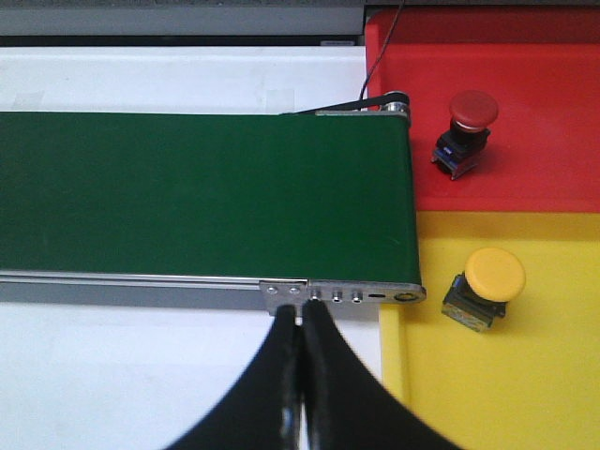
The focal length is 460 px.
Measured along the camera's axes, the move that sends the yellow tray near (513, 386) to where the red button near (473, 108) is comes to 1.5 centimeters to the left, 21.0 centimeters up and 3.4 centimeters forward.
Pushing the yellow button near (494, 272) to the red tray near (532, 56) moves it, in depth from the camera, farther
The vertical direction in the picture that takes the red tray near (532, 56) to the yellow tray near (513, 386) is down.
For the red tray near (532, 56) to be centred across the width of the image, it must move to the left.
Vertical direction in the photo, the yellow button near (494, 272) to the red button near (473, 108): up.
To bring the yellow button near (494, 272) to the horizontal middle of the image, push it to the left.
